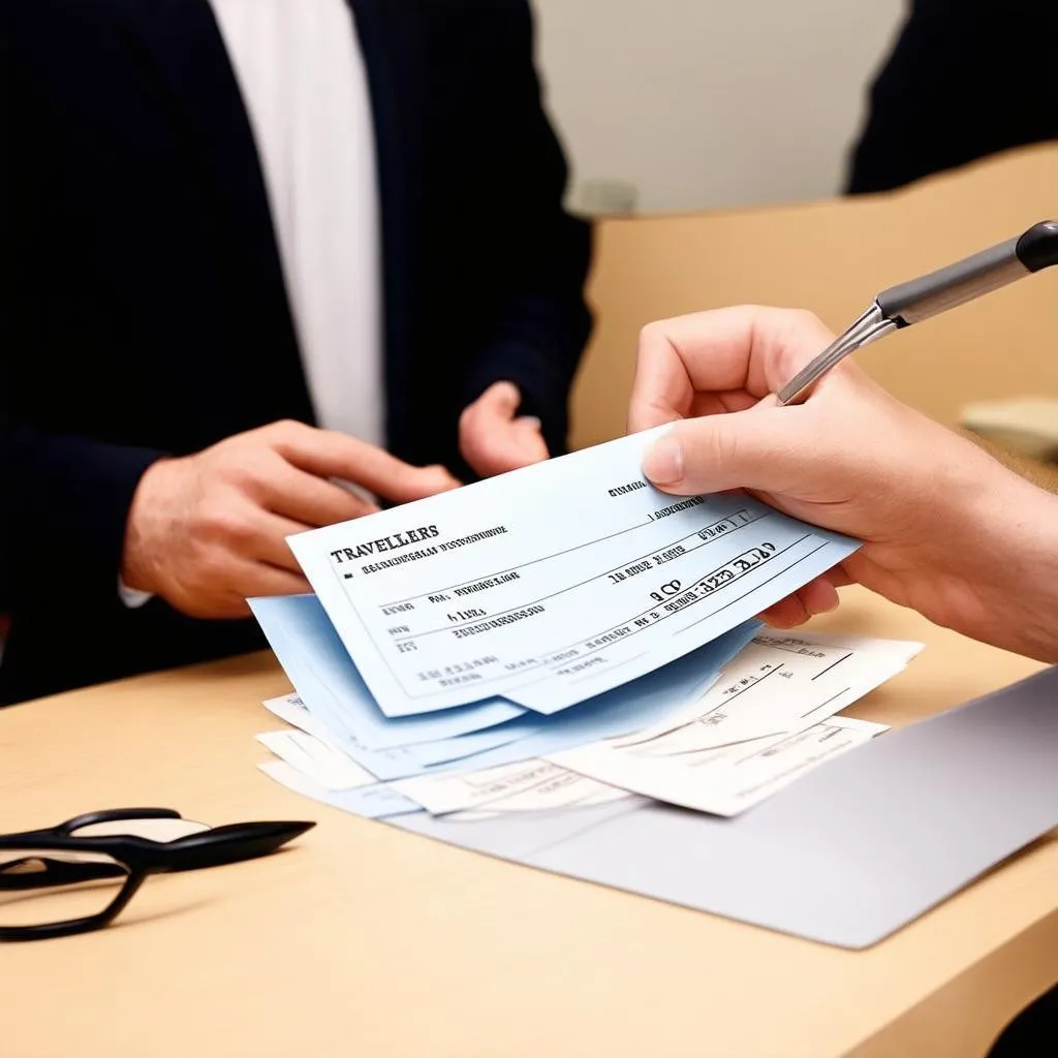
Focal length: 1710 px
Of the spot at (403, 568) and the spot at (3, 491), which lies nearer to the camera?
The spot at (403, 568).
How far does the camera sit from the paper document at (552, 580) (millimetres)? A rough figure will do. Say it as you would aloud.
Four hundred eighty-six millimetres.
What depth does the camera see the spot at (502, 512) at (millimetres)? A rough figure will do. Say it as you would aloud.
Four hundred ninety-one millimetres.
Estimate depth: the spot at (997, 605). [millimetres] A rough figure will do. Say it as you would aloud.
Five hundred seventeen millimetres.
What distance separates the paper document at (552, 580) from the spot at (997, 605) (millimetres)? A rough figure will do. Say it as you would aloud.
One hundred thirty-nine millimetres.
